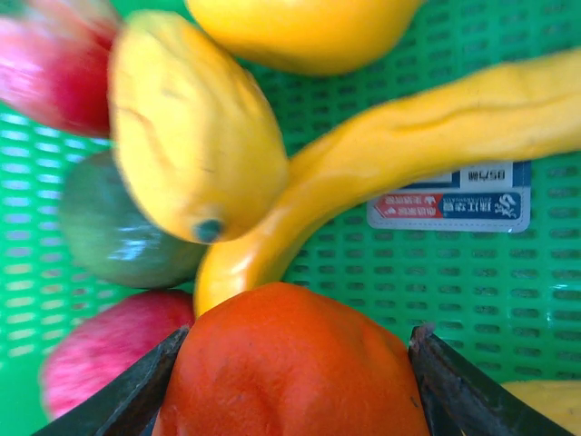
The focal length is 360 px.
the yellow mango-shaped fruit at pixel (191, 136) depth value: 4 inches
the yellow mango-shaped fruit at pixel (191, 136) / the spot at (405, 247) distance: 4 inches
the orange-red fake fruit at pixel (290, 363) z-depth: 3 inches
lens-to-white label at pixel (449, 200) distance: 5 inches
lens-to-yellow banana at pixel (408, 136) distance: 4 inches
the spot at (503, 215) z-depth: 5 inches
